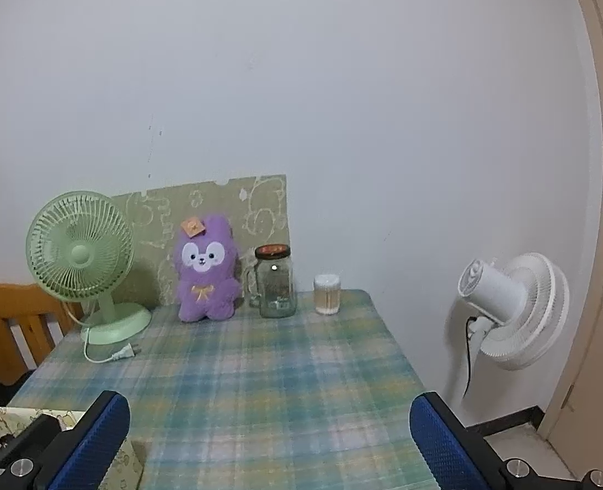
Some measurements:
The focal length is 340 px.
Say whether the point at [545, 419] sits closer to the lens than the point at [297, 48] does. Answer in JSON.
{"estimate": false}
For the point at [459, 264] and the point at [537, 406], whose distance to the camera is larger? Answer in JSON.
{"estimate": "point at [537, 406]"}
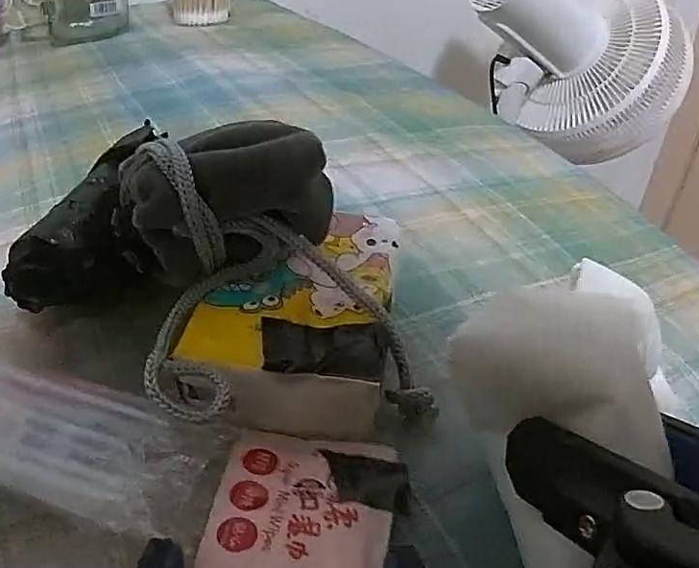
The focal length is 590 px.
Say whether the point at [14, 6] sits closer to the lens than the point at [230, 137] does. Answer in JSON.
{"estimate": false}
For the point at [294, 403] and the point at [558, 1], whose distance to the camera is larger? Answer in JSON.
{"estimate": "point at [558, 1]"}
